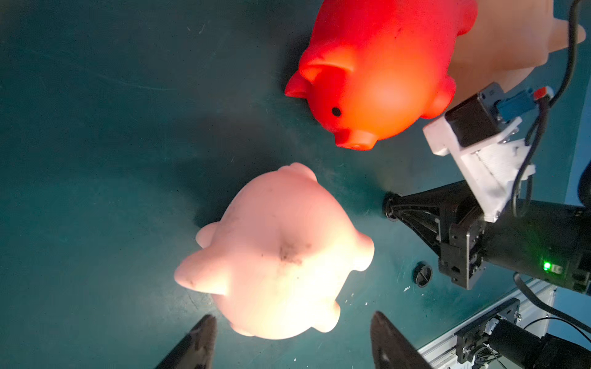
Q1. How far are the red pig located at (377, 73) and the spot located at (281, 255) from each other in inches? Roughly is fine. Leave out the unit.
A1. 5

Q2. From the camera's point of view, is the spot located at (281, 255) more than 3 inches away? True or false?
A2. True.

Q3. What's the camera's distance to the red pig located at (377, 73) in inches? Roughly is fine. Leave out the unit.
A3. 5

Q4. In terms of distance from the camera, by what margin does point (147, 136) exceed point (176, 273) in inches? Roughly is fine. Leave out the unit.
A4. 2

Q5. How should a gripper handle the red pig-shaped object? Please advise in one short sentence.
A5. Grasp it gently around the sides of its rounded body.

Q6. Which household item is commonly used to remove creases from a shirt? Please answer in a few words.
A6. A clothes iron.

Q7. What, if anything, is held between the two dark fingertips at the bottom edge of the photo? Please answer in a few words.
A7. Nothing; they are empty.

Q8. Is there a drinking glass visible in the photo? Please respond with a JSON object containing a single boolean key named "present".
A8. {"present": false}

